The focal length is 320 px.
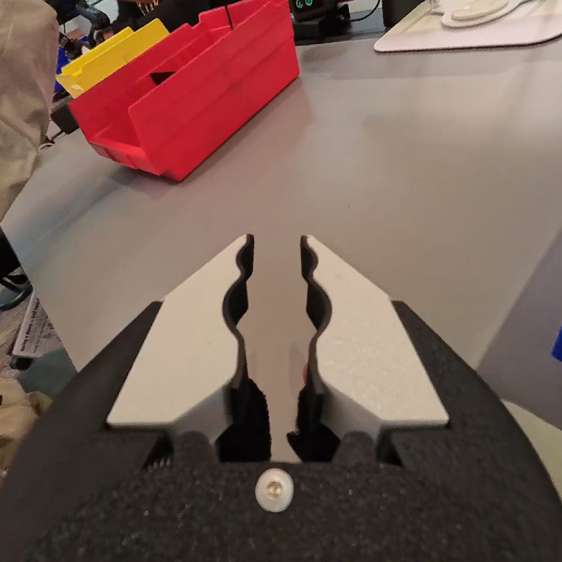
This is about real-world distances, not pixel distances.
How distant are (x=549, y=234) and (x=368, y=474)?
222 millimetres

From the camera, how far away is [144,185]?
0.445 meters

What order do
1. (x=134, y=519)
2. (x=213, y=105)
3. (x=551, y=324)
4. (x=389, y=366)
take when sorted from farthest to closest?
(x=213, y=105), (x=551, y=324), (x=389, y=366), (x=134, y=519)

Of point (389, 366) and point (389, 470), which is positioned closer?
point (389, 470)

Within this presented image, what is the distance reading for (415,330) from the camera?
0.277 feet

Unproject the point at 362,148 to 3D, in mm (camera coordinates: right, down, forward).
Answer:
(84, -137, 320)

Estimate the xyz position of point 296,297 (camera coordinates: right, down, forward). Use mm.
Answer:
(12, 12, 238)

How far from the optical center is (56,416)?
0.065m

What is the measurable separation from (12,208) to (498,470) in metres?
0.766

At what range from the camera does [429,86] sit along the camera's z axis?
34.3cm

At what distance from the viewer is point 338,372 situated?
0.073m

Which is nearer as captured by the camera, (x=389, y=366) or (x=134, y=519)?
(x=134, y=519)

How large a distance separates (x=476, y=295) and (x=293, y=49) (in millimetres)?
447

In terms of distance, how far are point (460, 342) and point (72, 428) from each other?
185 millimetres

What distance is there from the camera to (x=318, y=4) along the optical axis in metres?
0.525

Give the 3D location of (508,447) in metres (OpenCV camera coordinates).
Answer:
(0.042, 0.031, 0.060)

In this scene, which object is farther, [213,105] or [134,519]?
[213,105]

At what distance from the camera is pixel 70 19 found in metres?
2.715

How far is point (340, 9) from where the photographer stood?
535 millimetres

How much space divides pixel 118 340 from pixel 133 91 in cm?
56.2

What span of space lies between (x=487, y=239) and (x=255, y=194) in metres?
0.218

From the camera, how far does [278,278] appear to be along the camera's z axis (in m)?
0.255

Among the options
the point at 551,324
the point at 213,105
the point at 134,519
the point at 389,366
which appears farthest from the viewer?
the point at 213,105
